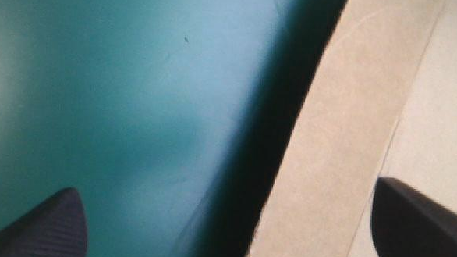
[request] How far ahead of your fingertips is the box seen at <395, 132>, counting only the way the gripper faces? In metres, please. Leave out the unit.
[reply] 0.148
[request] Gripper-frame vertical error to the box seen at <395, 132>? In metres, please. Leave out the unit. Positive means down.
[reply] 0.040
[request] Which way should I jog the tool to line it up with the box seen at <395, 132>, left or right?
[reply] right
